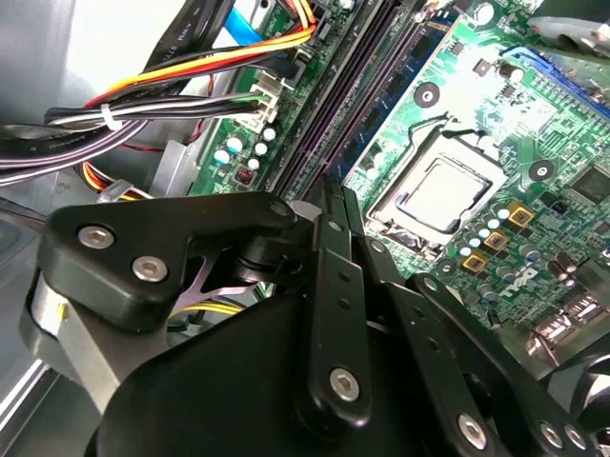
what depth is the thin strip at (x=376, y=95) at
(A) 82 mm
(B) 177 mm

(B) 177 mm

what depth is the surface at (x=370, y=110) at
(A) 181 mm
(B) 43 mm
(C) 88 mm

(A) 181 mm

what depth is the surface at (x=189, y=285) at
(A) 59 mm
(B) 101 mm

(B) 101 mm

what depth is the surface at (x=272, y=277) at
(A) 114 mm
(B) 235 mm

(A) 114 mm

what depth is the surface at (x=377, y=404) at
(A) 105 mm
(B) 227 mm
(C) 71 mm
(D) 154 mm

(C) 71 mm

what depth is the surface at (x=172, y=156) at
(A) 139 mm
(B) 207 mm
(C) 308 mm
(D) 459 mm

(B) 207 mm

